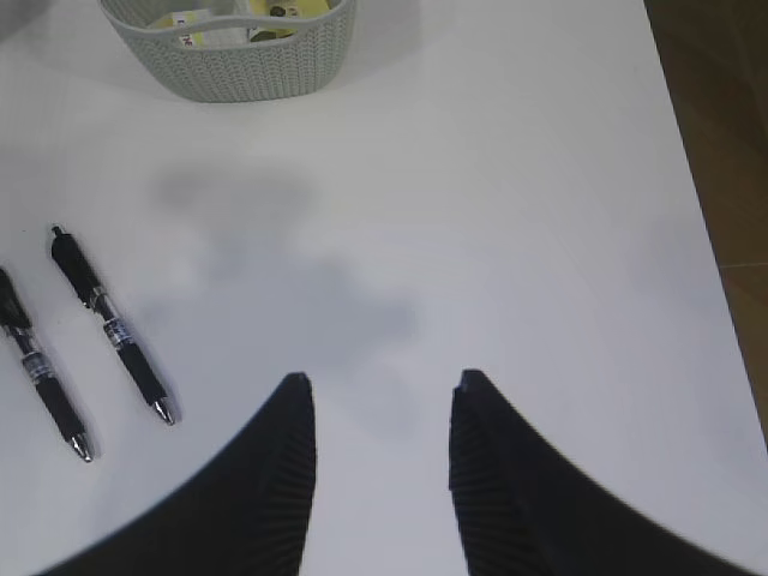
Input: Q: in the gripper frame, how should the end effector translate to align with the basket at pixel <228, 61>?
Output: left by 0.08 m and up by 0.04 m
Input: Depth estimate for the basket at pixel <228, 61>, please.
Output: 0.35 m
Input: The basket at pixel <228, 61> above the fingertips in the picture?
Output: yes
